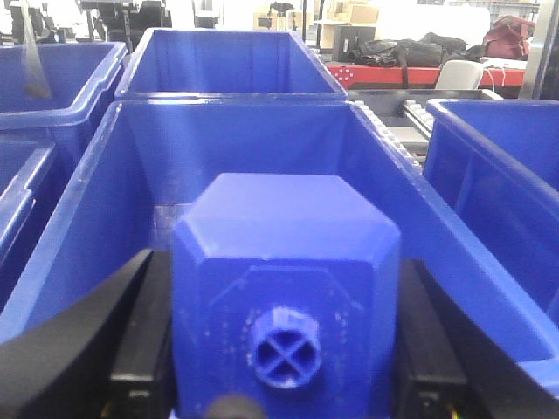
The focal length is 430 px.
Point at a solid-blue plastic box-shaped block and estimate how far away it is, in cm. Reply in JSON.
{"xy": [286, 259], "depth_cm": 7.2}
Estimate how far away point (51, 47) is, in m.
0.754
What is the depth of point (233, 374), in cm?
7.8
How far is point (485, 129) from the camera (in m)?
0.706
